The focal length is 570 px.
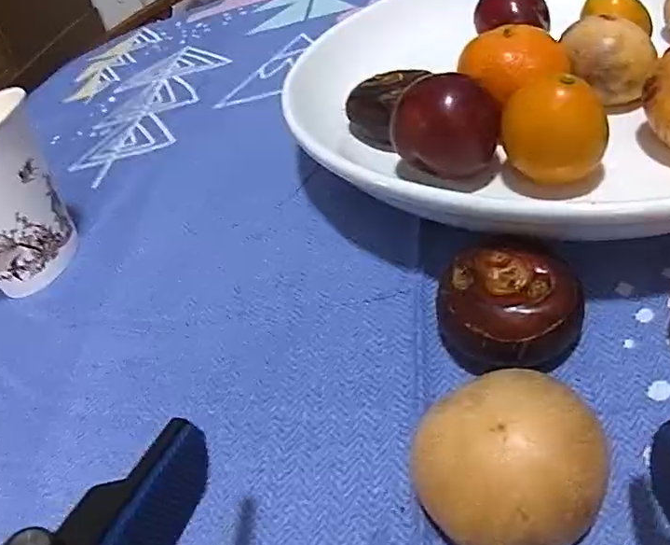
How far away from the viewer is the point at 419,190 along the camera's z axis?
16.2 cm

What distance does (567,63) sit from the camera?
203 mm

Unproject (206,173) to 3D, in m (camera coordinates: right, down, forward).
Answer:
(-0.066, -0.050, 0.285)

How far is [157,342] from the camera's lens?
206 millimetres

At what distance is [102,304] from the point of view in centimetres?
23.2

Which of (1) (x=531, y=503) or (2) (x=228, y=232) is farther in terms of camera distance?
(2) (x=228, y=232)

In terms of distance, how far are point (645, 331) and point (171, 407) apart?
151 mm

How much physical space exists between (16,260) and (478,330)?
0.705 feet

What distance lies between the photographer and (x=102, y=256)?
26.0 cm

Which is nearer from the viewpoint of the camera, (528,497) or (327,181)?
(528,497)

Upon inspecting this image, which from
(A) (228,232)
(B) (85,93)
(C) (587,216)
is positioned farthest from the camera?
(B) (85,93)

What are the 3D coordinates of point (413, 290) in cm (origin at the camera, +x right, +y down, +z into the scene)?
(2.6, 0.6, 18.7)

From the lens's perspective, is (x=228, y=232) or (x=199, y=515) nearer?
(x=199, y=515)

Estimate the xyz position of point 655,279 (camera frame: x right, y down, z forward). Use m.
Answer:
(0.101, 0.002, 0.161)

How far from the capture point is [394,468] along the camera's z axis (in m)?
0.145

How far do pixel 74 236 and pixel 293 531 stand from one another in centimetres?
19.9

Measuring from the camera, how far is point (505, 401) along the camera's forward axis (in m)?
0.113

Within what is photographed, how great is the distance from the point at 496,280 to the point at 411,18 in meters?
0.213

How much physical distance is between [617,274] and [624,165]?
5.0cm

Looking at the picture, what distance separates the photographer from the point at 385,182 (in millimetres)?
169

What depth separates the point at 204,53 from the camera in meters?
0.426

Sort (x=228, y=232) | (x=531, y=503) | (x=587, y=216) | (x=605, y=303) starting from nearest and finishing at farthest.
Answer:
(x=531, y=503) → (x=587, y=216) → (x=605, y=303) → (x=228, y=232)

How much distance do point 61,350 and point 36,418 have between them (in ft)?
0.109
